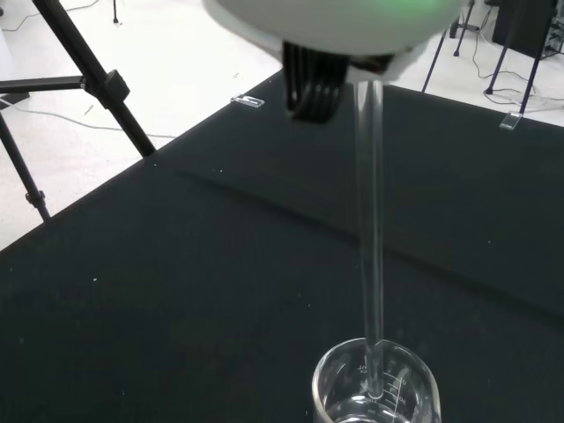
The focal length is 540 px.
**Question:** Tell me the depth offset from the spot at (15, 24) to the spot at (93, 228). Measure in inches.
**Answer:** -91.9 in.

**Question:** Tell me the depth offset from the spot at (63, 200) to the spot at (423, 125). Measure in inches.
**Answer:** -38.8 in.

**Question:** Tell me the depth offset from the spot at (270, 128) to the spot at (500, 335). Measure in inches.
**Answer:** -10.4 in.

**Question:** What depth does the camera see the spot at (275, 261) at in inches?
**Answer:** 20.0 in.

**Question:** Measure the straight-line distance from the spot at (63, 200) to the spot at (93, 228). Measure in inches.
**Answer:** 49.0 in.

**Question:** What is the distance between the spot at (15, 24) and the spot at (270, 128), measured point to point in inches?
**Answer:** 108.0 in.

